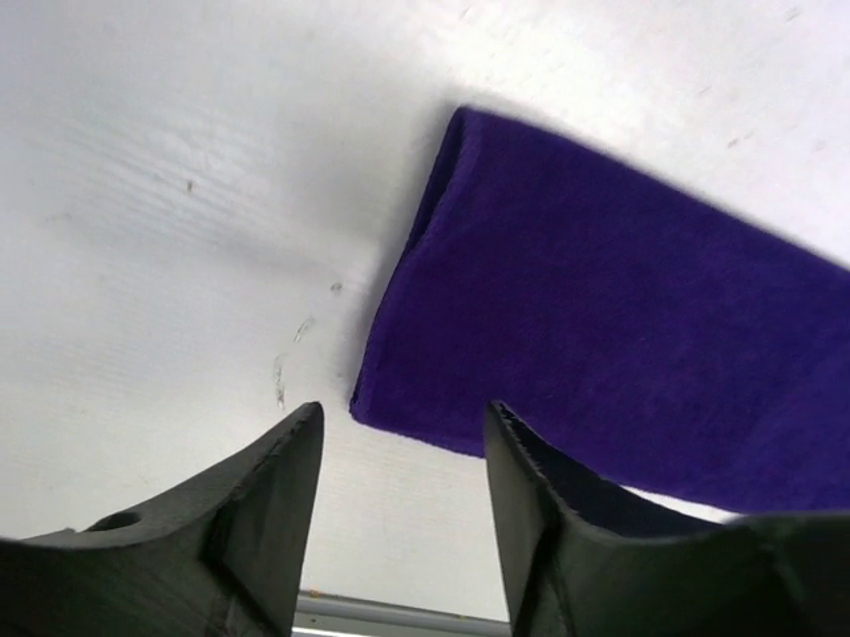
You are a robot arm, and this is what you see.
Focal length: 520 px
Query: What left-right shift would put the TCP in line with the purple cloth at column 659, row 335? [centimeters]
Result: right 11.1
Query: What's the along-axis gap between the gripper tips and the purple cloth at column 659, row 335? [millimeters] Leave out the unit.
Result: 71
